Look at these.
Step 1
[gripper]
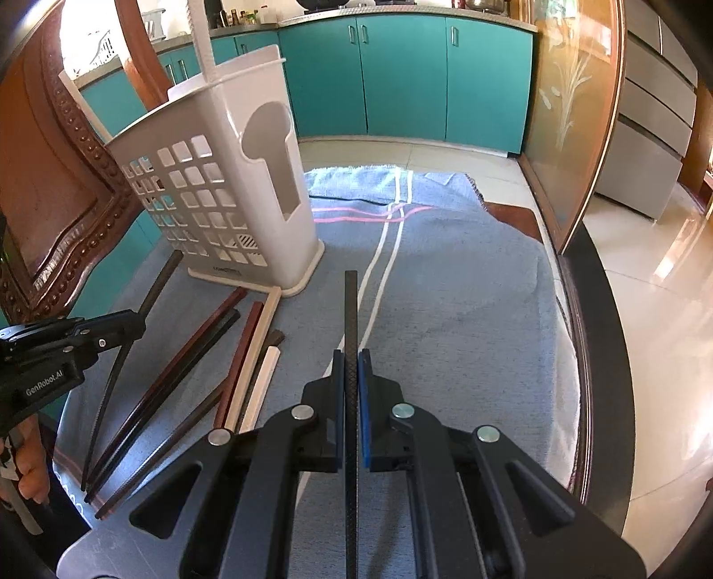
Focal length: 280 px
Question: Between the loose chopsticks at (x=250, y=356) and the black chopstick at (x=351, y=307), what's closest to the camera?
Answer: The black chopstick is the nearer one.

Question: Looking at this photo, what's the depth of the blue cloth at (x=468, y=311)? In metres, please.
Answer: About 0.165 m.

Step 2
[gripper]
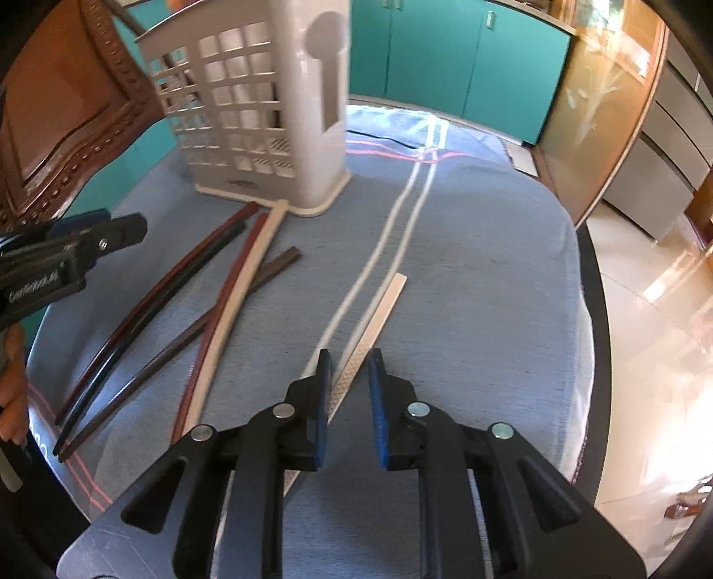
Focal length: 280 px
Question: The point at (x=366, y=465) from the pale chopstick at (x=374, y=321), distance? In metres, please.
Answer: Looks like 0.070 m.

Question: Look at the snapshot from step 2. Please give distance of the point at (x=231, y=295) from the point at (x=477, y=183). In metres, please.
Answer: Estimated: 0.190 m.

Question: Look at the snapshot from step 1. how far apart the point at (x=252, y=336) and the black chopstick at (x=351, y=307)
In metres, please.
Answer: roughly 0.080 m

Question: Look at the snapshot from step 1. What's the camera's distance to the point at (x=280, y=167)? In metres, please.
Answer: I'd estimate 0.153 m.

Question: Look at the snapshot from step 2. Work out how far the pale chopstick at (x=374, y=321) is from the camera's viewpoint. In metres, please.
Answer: Depth: 0.138 m.

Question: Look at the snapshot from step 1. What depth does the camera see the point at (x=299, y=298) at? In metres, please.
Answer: I'd say 0.198 m.

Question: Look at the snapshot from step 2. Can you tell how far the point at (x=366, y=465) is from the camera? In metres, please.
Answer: The camera is 0.100 m from the point at (x=366, y=465).

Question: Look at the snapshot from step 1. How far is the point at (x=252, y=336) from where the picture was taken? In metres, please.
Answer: That's 0.179 m.

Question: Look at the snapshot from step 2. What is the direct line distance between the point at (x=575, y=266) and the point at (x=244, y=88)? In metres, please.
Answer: Around 0.232 m.

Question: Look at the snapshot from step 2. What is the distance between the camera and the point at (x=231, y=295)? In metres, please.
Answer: About 0.139 m from the camera.

